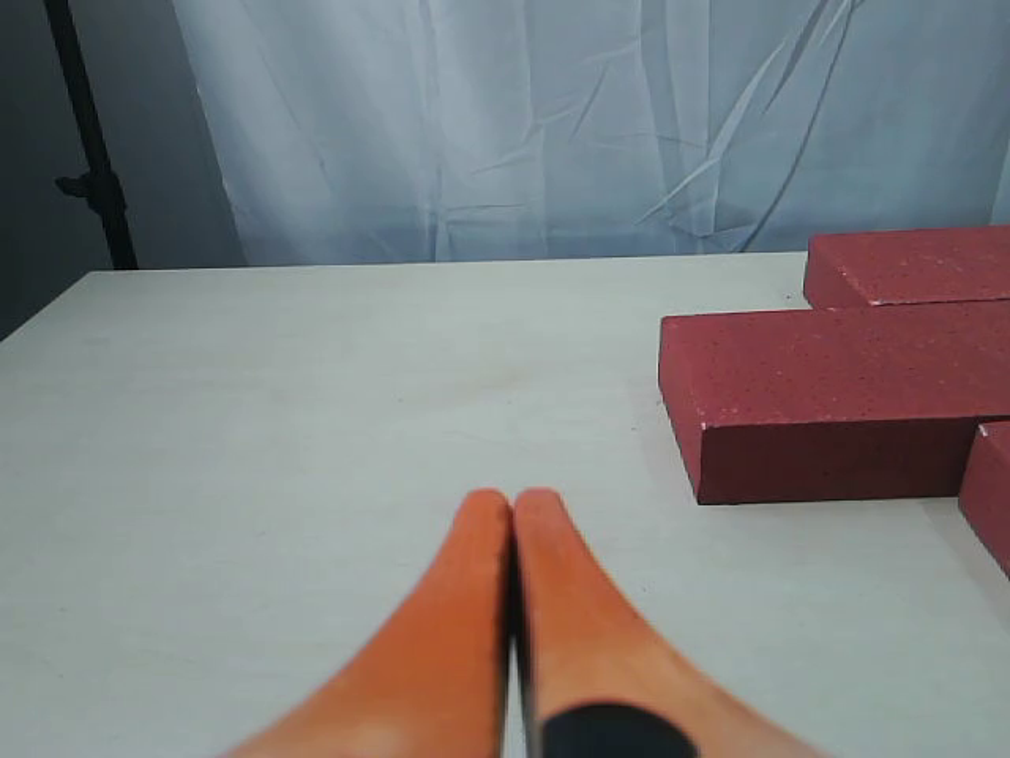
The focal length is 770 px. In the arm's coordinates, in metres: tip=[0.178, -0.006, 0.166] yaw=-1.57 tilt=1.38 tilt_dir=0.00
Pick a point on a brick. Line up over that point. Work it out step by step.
Brick: at (827, 401)
Spot straight below the gripper: below the picture
Gap right in the picture ≈ 0.159 m
Gap up in the picture ≈ 0.231 m
Picture right, in the arm's axes = (cos(yaw), sin(yaw)) = (cos(-1.57), sin(-1.57)) = (0.001, -1.000)
Picture up, in the arm's axes = (-sin(yaw), cos(yaw)) = (1.000, 0.001)
Move = gap right * picture right + gap up * picture up = 0.159 * (0.001, -1.000) + 0.231 * (1.000, 0.001) = (0.231, -0.159) m
New position = tip + move = (0.178, -0.006) + (0.231, -0.159) = (0.409, -0.165) m
Length of the move = sqrt(0.231^2 + (-0.159)^2) = 0.280 m
Lined up before the move (within 0.02 m)? 0.280 >= 0.02, so no
